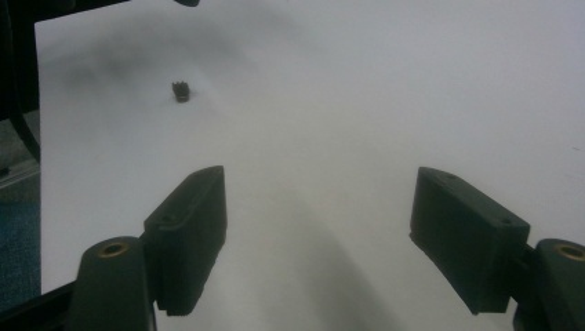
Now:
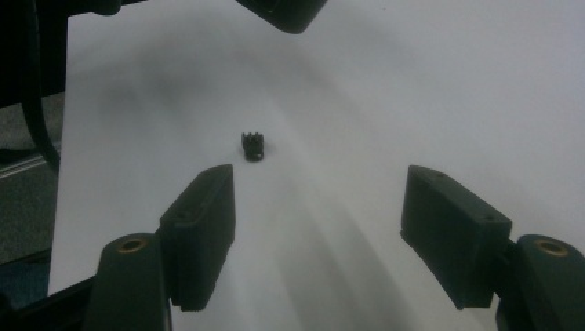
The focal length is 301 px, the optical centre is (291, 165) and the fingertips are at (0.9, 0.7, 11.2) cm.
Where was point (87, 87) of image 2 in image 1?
[55, 79]
